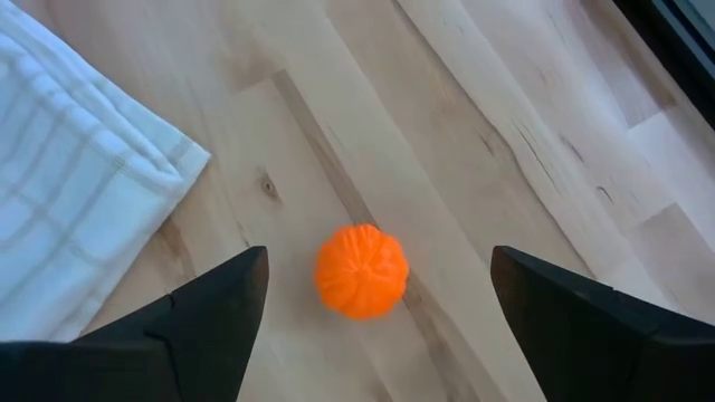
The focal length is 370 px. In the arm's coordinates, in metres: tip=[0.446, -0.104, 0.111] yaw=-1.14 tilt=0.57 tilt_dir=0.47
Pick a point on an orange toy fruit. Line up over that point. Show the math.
Orange toy fruit: pixel (360, 271)
Going straight down, the gripper lands at: (380, 267)
Gap right in the picture ≈ -0.010 m
Gap up in the picture ≈ -0.002 m
Picture right, in the arm's axes = (cos(yaw), sin(yaw)) = (cos(-1.14), sin(-1.14)) = (0.418, -0.909)
Picture up, in the arm's axes = (-sin(yaw), cos(yaw)) = (0.909, 0.418)
Move = gap right × picture right + gap up × picture up = -0.010 × (0.418, -0.909) + (-0.002) × (0.909, 0.418) = (-0.006, 0.008) m
Goal = tip + move = (0.446, -0.104) + (-0.006, 0.008) = (0.440, -0.096) m
Distance to move = √((-0.006)² + 0.008²) = 0.010 m
Lined up before moving (within 0.02 m)? 0.010 < 0.02, so yes
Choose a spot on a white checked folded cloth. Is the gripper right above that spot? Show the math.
White checked folded cloth: pixel (77, 191)
Going straight down, the gripper lands at: (380, 267)
Gap right in the picture ≈ -0.161 m
Gap up in the picture ≈ 0.038 m
Picture right, in the arm's axes = (cos(yaw), sin(yaw)) = (cos(-1.14), sin(-1.14)) = (0.418, -0.909)
Picture up, in the arm's axes = (-sin(yaw), cos(yaw)) = (0.909, 0.418)
Move = gap right × picture right + gap up × picture up = -0.161 × (0.418, -0.909) + 0.038 × (0.909, 0.418) = (-0.033, 0.162) m
Goal = tip + move = (0.446, -0.104) + (-0.033, 0.162) = (0.413, 0.058) m
Distance to move = √((-0.033)² + 0.162²) = 0.165 m
Lined up (within 0.02 m)? 0.165 ≥ 0.02, so no
